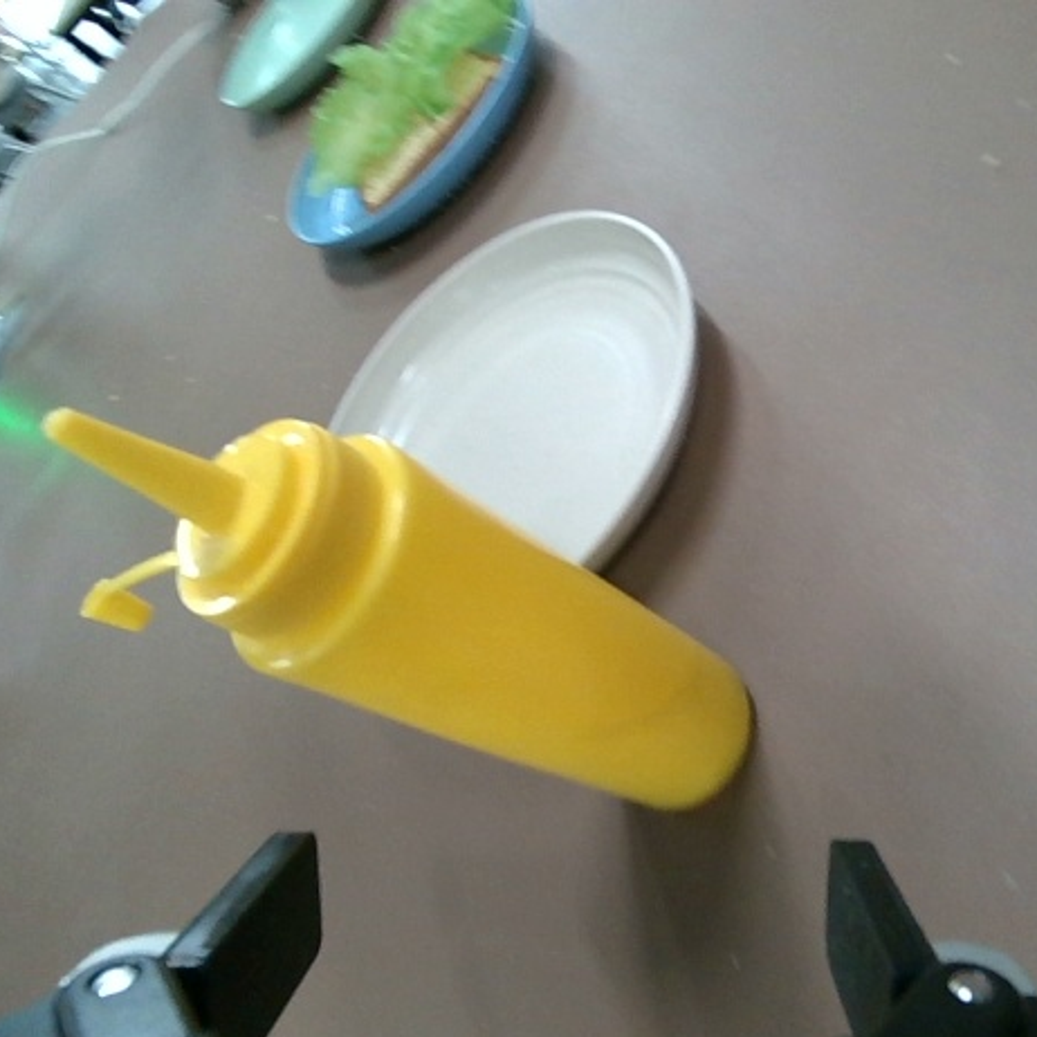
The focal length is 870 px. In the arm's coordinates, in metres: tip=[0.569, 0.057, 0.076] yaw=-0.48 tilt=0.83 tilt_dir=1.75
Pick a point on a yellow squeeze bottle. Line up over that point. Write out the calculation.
Yellow squeeze bottle: pixel (355, 577)
Where the gripper would land: (766, 897)
Gap right in the image: about -0.004 m
Gap up in the image: about 0.038 m
Image right, in the arm's axes = (cos(yaw), sin(yaw)) = (cos(-0.48), sin(-0.48)) = (0.887, -0.462)
Image up, in the arm's axes = (-sin(yaw), cos(yaw)) = (0.462, 0.887)
Move = gap right * image right + gap up * image up = -0.004 * (0.887, -0.462) + 0.038 * (0.462, 0.887) = (0.014, 0.036) m
Goal = tip + move = (0.569, 0.057) + (0.014, 0.036) = (0.583, 0.093) m
Distance to move = sqrt(0.014^2 + 0.036^2) = 0.039 m
Lined up before moving (within 0.02 m)? 0.039 >= 0.02, so no
